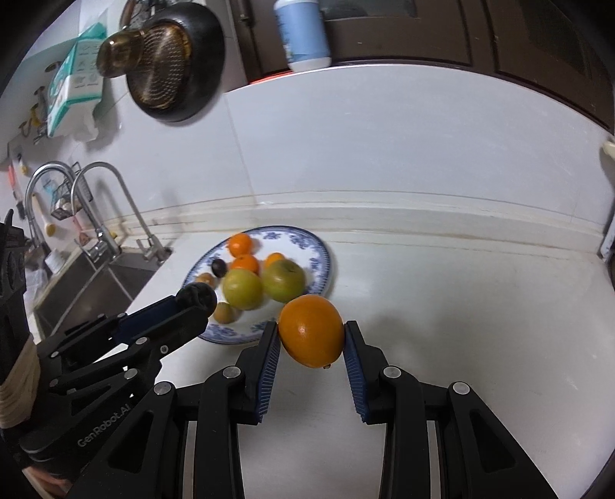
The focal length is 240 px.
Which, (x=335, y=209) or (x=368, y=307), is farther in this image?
(x=335, y=209)

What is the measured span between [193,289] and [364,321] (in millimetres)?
174

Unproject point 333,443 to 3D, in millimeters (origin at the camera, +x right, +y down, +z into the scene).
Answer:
(18, 150, 154)

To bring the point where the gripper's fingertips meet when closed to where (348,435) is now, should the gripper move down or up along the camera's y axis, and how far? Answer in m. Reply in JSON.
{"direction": "down", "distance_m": 0.108}

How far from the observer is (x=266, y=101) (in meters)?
0.271

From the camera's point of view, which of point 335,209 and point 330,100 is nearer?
point 330,100

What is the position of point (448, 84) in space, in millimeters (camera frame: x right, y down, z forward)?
(169, -221, 191)

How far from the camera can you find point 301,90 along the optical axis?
0.824 feet

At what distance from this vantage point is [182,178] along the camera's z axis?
402 mm

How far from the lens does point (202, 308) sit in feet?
0.475

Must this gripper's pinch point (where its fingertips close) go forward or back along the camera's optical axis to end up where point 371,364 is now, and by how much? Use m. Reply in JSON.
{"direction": "back", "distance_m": 0.047}

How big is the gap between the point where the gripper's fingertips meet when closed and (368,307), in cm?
14.3

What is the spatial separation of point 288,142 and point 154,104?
243mm

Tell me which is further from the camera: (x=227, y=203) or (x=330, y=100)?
(x=227, y=203)

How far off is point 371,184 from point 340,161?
2.20 inches

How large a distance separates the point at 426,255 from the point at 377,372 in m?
0.267

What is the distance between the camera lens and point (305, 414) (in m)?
0.178

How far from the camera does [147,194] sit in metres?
0.456

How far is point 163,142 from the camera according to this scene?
350 millimetres

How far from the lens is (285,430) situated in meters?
0.169

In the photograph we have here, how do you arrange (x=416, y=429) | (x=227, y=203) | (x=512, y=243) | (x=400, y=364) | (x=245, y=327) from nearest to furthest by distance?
(x=416, y=429)
(x=400, y=364)
(x=245, y=327)
(x=512, y=243)
(x=227, y=203)

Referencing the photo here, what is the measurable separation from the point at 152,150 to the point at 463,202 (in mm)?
577

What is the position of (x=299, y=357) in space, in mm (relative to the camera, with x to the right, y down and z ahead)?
(-6, 47, 110)

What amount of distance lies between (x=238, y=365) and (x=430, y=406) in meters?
0.074

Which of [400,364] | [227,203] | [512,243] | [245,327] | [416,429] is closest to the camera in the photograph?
[416,429]

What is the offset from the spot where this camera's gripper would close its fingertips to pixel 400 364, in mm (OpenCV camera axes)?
(84, 60, 69)

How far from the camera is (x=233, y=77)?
0.896 feet
